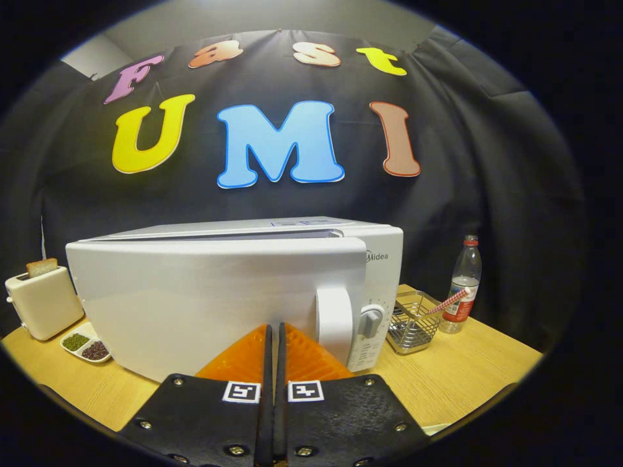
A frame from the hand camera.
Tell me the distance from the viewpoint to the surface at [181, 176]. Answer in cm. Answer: Looks like 47.1 centimetres.
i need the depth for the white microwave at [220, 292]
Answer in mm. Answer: Roughly 131 millimetres from the viewpoint.
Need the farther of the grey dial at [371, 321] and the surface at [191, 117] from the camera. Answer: The farther one is the surface at [191, 117].
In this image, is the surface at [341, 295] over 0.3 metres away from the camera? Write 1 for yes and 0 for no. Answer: 0
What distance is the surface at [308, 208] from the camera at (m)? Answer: 0.534 metres.
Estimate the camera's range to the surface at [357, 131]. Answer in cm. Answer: Looks like 54.6 centimetres.
